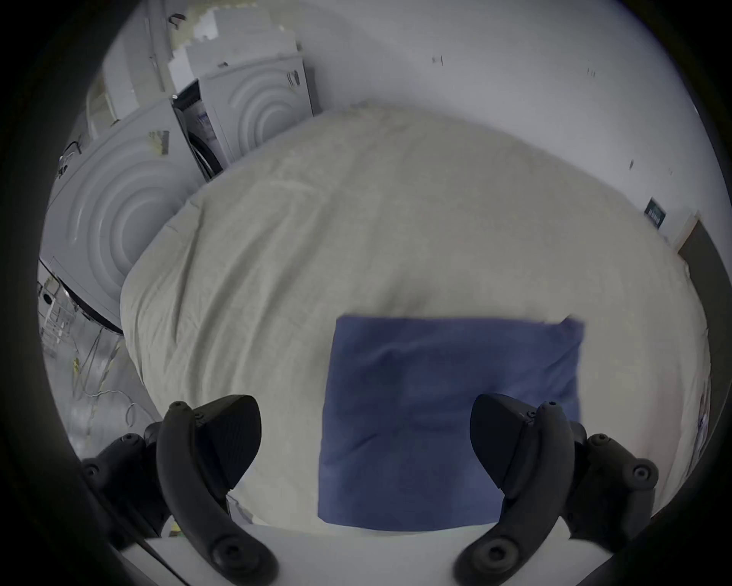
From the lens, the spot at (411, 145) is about 42 centimetres away.
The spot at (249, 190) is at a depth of 37 centimetres.
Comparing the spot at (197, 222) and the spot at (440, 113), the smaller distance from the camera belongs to the spot at (197, 222).
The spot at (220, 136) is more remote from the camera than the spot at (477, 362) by 31 centimetres.
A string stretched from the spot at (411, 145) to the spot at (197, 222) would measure 51 centimetres.
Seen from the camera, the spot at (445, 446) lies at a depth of 15 centimetres.
